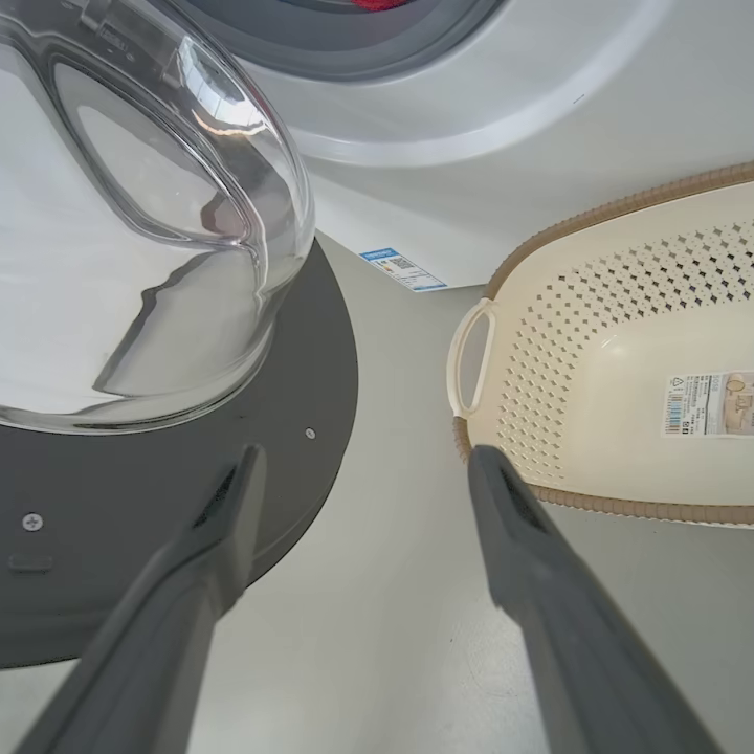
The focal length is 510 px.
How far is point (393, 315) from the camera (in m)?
0.815
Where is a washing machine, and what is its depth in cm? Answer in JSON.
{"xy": [487, 113], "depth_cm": 38.7}
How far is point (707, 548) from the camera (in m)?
0.388
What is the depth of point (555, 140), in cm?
36.8
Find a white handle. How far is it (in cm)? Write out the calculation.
Position in the image: (482, 307)
Opposite edges: (455, 415), (482, 298)
Size in the image = √((482 − 455)² + (415 − 298)²) = 120 px
Real size ≈ 11.1 cm
Depth = focal length × real size / size in the image = 510 × 11.1 / 120 = 47.2 cm
